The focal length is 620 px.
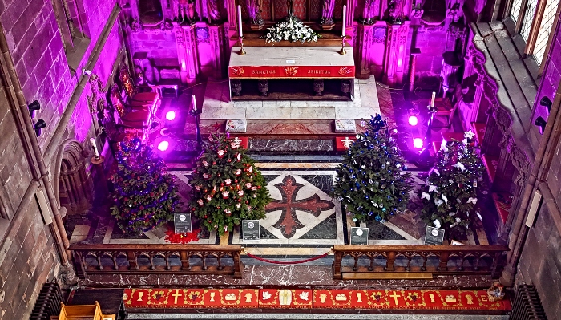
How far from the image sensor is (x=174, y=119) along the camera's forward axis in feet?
56.5

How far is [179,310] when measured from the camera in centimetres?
1188

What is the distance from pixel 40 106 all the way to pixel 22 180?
60.8 inches

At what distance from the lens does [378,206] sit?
12.9m

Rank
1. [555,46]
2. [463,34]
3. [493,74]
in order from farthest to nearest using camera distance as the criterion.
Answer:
[463,34] → [493,74] → [555,46]

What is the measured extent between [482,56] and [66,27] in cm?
912

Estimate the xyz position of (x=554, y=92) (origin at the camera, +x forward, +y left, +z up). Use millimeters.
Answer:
(10609, -4687, 1153)

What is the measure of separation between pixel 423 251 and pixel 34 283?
712 cm

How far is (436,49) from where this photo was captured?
17766 millimetres

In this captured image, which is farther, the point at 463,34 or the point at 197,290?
the point at 463,34

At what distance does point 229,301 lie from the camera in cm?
1198

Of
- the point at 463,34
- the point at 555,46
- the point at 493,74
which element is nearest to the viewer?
the point at 555,46

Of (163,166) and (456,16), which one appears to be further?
(456,16)

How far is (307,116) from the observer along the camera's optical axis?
16.5 m

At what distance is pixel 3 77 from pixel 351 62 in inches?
362

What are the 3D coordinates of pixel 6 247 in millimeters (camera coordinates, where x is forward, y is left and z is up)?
(9648, 4275, -1361)

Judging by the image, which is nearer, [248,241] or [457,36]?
[248,241]

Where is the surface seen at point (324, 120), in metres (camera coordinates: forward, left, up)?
(16.56, -1.19, 1.05)

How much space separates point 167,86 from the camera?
18.1 meters

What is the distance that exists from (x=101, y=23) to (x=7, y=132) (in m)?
6.22

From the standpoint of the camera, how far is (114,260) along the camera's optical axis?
40.1 feet

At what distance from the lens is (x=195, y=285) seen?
40.3 feet

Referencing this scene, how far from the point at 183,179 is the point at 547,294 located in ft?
27.9
